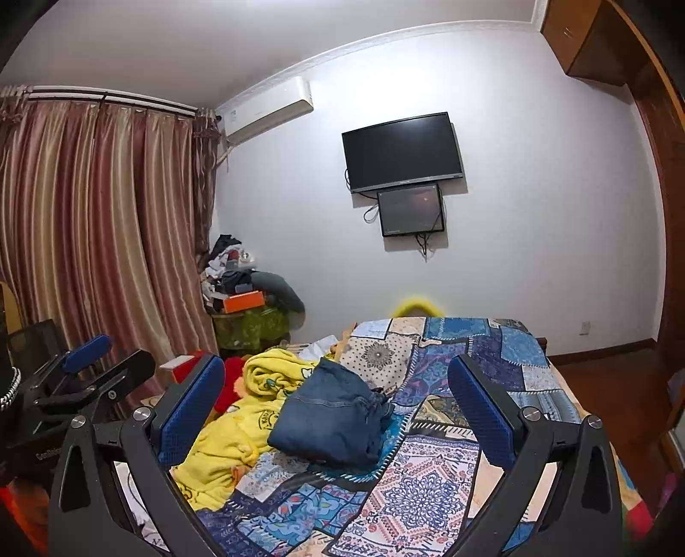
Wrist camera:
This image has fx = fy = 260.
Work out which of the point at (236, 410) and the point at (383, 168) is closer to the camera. the point at (236, 410)
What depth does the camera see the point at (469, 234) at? around 4.8 ft
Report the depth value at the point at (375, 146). around 5.0 ft
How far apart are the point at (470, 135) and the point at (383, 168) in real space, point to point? around 2.1 ft
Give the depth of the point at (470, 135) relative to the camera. around 4.3 ft
